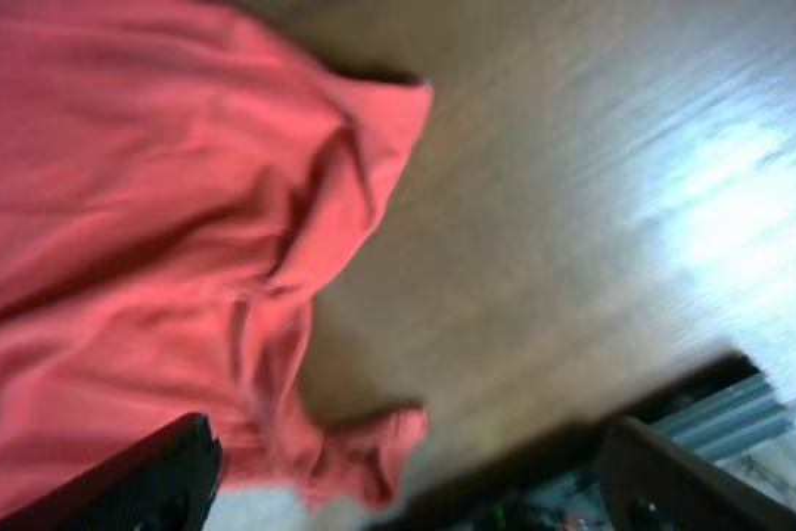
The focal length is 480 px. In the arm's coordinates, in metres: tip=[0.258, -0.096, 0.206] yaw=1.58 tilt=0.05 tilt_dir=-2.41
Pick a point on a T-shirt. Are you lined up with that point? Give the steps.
T-shirt: pixel (170, 164)
Where the gripper would land: (420, 188)
Offset right in the image ≈ -0.153 m
Offset up in the image ≈ 0.013 m
Image right, in the arm's axes = (cos(yaw), sin(yaw)) = (cos(1.58), sin(1.58)) = (-0.009, 1.000)
Image up, in the arm's axes = (-sin(yaw), cos(yaw)) = (-1.000, -0.009)
Move = offset right × image right + offset up × image up = -0.153 × (-0.009, 1.000) + 0.013 × (-1.000, -0.009) = (-0.012, -0.153) m
Target = tip + move = (0.258, -0.096) + (-0.012, -0.153) = (0.246, -0.249) m
Length of the move = √((-0.012)² + (-0.153)²) = 0.153 m
Lined up (within 0.02 m)? 0.153 ≥ 0.02, so no
